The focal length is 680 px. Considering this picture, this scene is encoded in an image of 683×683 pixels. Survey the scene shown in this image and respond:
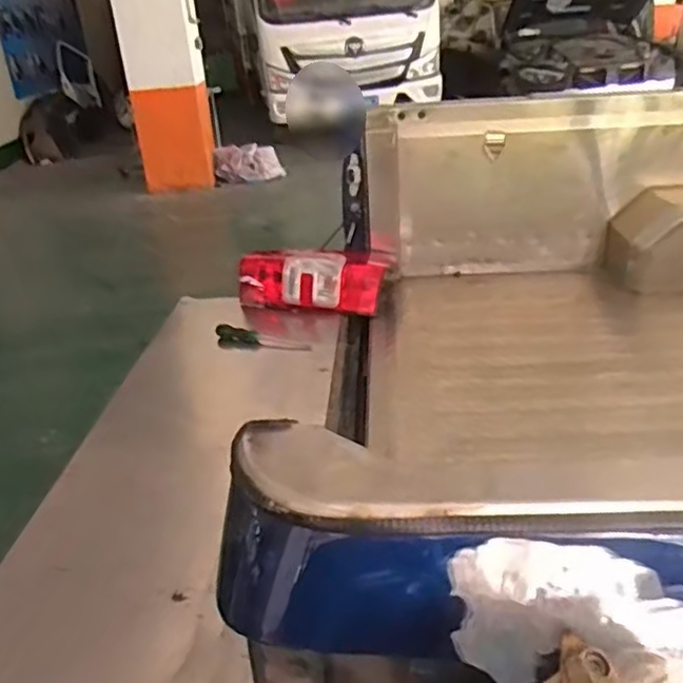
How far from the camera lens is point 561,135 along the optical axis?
1.74 meters

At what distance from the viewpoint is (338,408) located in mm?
1379

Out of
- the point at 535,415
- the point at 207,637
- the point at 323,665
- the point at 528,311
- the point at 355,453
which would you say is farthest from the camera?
the point at 528,311

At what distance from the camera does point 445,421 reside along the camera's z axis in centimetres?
124.9

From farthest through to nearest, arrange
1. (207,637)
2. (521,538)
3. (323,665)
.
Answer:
(207,637)
(323,665)
(521,538)

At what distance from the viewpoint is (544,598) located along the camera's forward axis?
0.37 meters

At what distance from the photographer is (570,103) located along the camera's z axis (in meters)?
1.73

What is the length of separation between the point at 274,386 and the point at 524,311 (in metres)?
0.66

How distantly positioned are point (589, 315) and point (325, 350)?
659mm

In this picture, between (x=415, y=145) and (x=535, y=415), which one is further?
(x=415, y=145)

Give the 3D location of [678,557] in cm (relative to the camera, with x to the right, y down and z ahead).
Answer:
(17.8, 11.4, 35.8)

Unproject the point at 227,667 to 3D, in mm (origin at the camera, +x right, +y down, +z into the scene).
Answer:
(-141, 403, 839)

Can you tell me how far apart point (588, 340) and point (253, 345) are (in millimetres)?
795

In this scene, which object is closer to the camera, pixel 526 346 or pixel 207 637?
pixel 207 637

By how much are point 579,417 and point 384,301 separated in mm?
704

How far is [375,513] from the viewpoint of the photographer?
36.8 centimetres

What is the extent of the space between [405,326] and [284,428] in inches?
48.86

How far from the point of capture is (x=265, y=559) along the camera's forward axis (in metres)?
0.43

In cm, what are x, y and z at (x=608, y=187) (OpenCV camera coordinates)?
(70.1, -40.5, 178.3)

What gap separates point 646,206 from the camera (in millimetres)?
1782

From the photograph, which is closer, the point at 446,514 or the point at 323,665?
the point at 446,514

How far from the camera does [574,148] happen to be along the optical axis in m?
1.74

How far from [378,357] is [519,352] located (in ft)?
1.06
